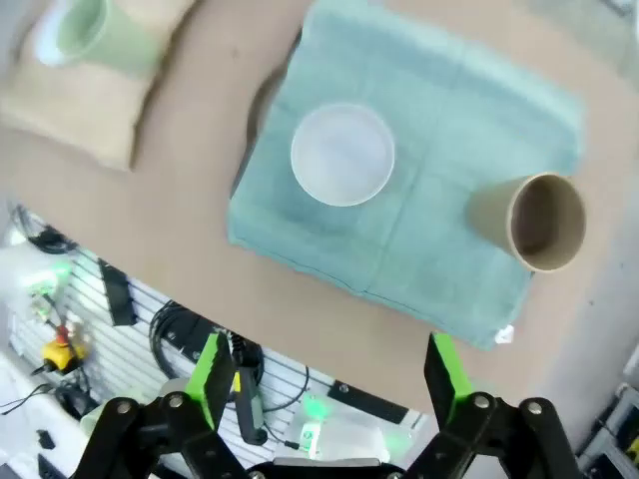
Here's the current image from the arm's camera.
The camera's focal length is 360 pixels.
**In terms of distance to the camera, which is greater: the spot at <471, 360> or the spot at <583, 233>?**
The spot at <471, 360>

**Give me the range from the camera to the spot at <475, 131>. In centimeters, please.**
40.2 cm

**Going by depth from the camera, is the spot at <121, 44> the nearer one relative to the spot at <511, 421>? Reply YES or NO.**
NO

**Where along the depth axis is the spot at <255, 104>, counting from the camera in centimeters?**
40.3 cm

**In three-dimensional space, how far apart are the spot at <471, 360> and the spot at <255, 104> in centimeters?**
43.8 cm

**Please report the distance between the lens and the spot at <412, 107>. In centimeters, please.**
40.7 cm

